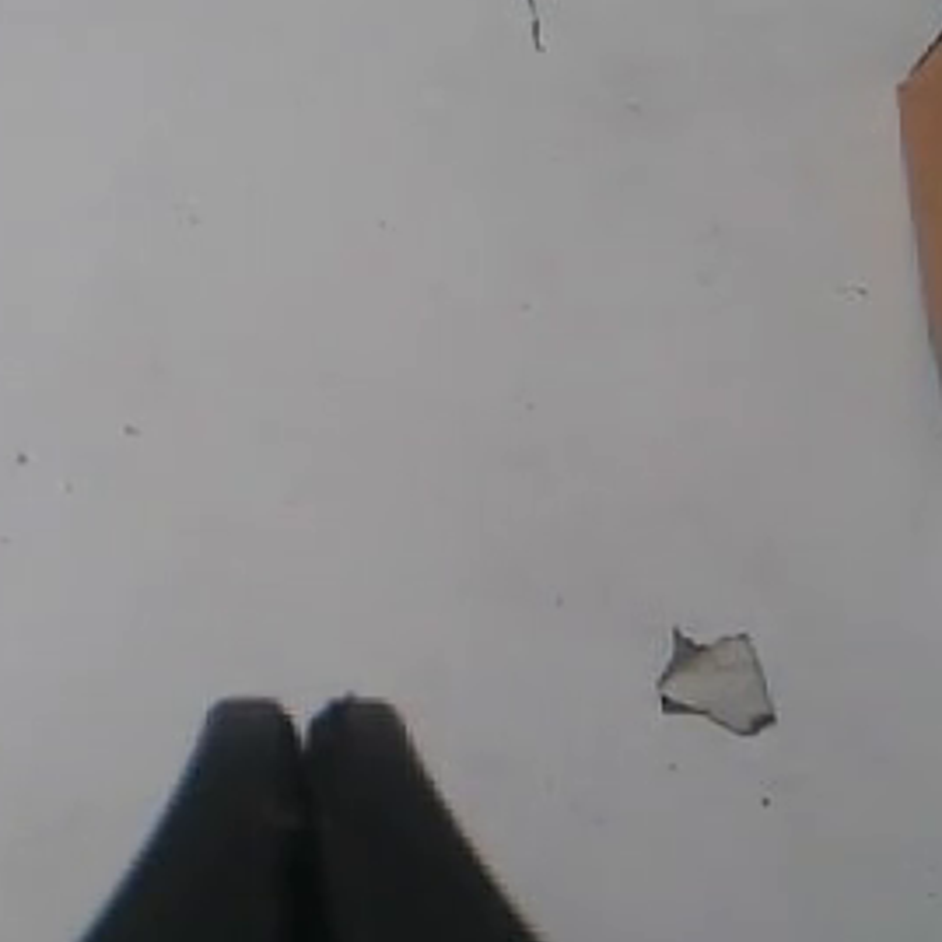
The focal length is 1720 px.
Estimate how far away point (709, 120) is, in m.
0.44
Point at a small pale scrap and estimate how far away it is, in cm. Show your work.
Position in the image: (716, 681)
Opposite edges: (659, 680), (764, 685)
Span in the image = sqrt((764 - 659)^2 + (685 - 680)^2) = 105 px
Physical span: about 1.9 cm
Distance = focal length * physical span / span in the image = 1720 * 1.9 / 105 = 31.1 cm
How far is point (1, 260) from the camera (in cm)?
36.5
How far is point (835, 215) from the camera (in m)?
0.42
